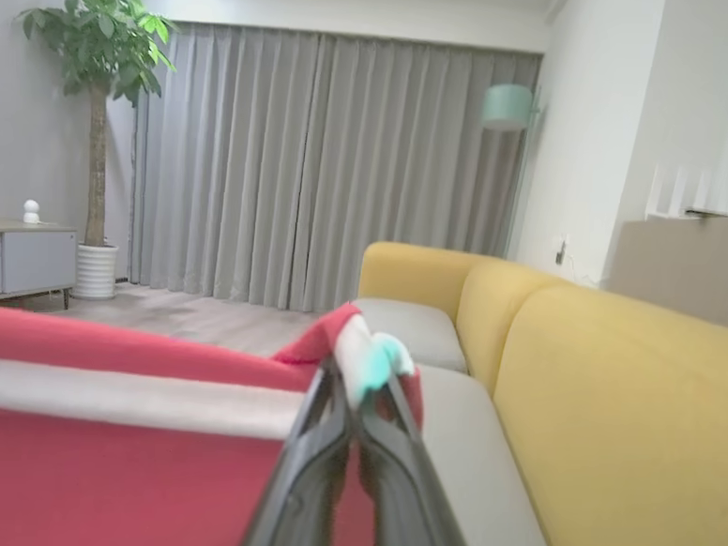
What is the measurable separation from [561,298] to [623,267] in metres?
0.441

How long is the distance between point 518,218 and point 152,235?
2749mm

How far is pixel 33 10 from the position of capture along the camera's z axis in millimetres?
2525

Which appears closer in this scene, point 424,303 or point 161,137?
point 424,303

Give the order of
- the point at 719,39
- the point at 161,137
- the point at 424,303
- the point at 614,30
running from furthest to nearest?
the point at 161,137 > the point at 424,303 > the point at 614,30 > the point at 719,39

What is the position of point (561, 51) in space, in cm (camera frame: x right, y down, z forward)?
(112.2, -125.5, 280.5)

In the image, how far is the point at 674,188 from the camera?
143.2cm

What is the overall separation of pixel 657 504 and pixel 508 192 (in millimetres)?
3088

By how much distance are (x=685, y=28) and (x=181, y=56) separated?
10.666ft

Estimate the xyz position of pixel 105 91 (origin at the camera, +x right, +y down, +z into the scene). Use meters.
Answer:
(-1.621, -1.134, 2.972)

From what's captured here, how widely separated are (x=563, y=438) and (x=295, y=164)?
10.112 ft

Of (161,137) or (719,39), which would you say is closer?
(719,39)

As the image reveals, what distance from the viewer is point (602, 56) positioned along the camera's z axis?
1.997 m

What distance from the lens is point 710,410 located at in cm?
46.9

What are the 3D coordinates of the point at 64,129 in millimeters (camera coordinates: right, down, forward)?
(-1881, -897, 2937)

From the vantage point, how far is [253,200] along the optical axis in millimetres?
3583

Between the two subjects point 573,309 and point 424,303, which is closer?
point 573,309

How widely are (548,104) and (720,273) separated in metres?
2.170

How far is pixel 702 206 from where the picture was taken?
139.9 cm

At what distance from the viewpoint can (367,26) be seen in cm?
334.4

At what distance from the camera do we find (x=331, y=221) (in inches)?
138.86

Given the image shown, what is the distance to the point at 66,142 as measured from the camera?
2.956 metres

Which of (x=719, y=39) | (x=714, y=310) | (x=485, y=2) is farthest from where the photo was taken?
(x=485, y=2)
